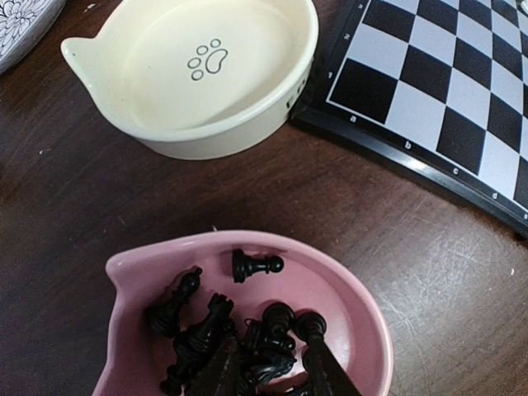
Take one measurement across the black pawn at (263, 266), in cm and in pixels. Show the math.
Real size: about 2.4 cm
Edges: (232, 266), (283, 266)
Size in pixels = 283 - 232 = 51 px
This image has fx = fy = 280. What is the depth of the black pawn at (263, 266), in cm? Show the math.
Depth = focal length * real size / size in pixels = 280 * 2.4 / 51 = 13.2 cm
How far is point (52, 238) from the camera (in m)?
0.150
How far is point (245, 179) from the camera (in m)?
0.148
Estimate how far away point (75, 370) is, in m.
0.139
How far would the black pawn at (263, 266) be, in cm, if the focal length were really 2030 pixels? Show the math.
Depth = focal length * real size / size in pixels = 2030 * 2.4 / 51 = 95.5 cm
